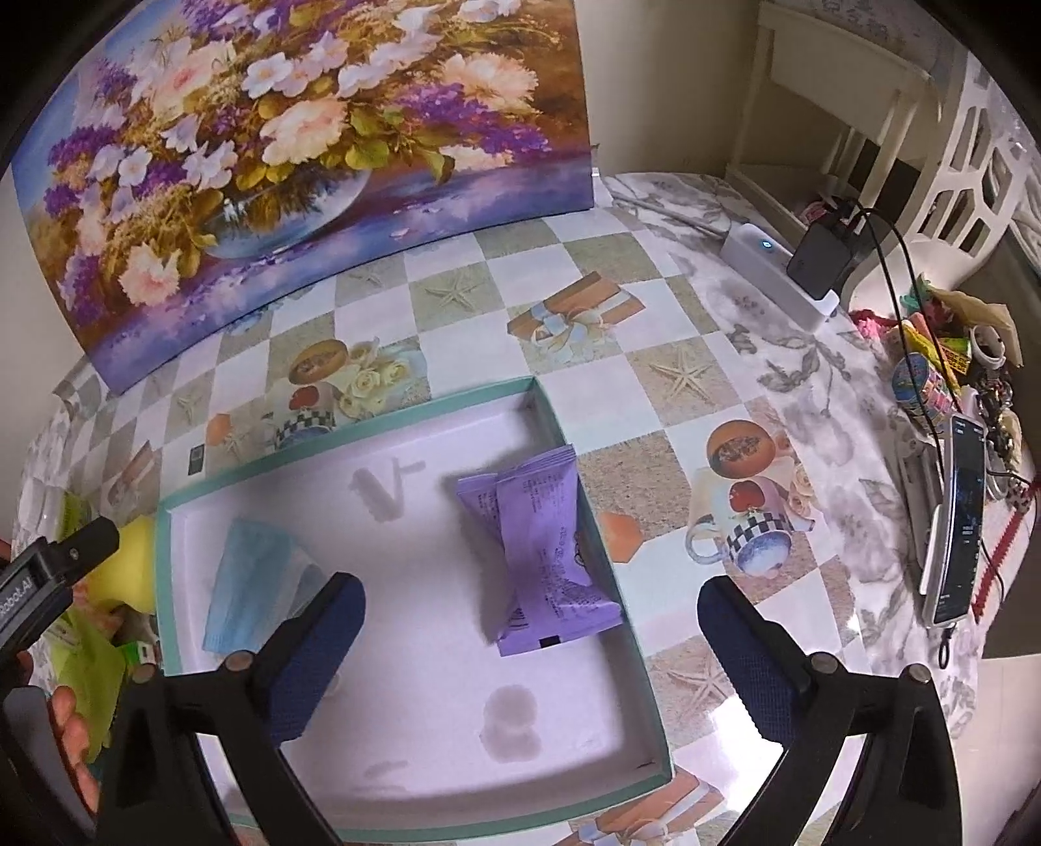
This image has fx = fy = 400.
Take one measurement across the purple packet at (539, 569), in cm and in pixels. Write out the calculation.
Physical size ≈ 8.9 cm
Opposite edges: (509, 468), (561, 642)
Size in the image = √((561 - 509)² + (642 - 468)²) = 182 px
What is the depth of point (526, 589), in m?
0.167
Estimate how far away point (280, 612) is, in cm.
18.4
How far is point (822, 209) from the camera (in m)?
0.385
